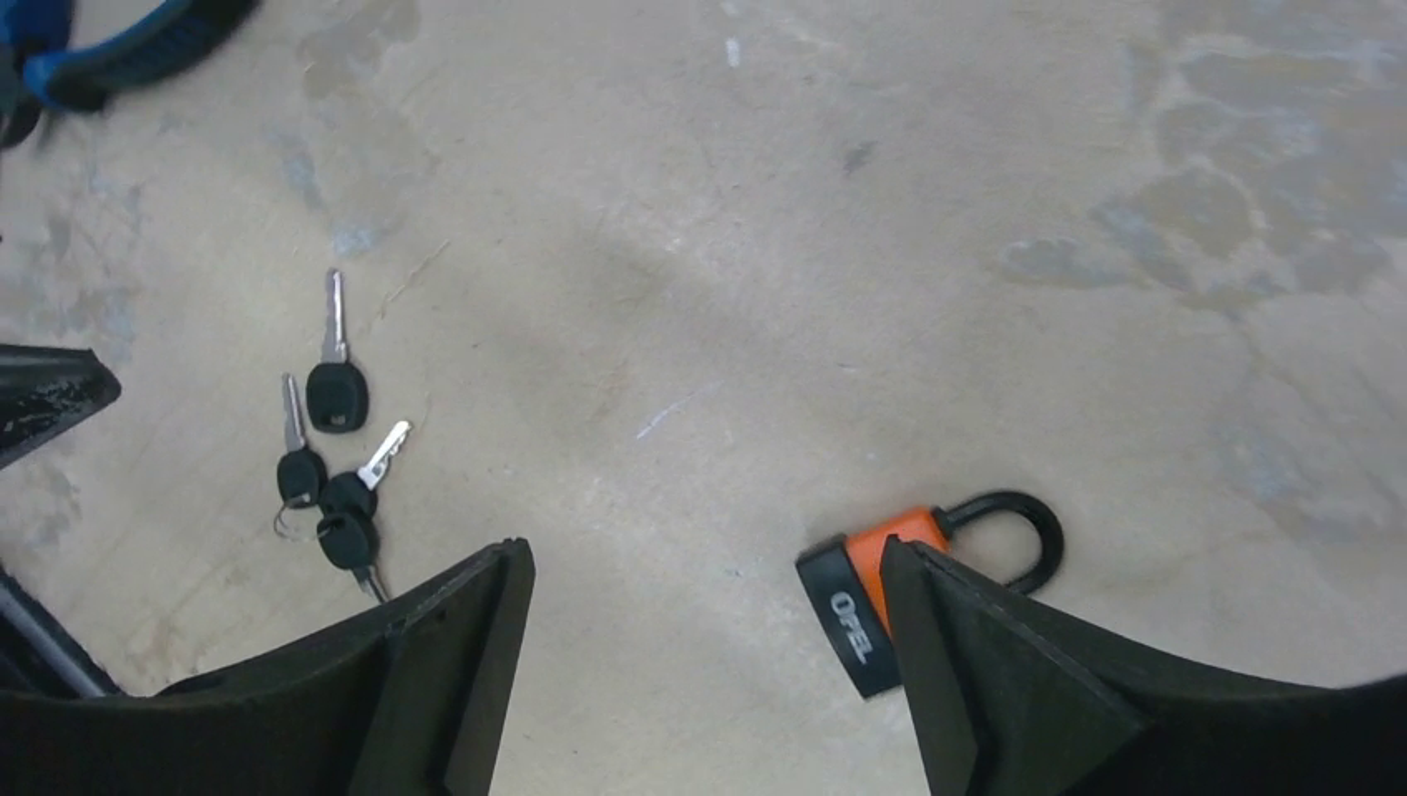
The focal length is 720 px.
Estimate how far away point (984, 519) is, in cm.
21.5
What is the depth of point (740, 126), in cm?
22.9
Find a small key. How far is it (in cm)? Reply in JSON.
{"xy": [339, 397], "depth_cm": 27.7}
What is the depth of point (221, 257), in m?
0.297
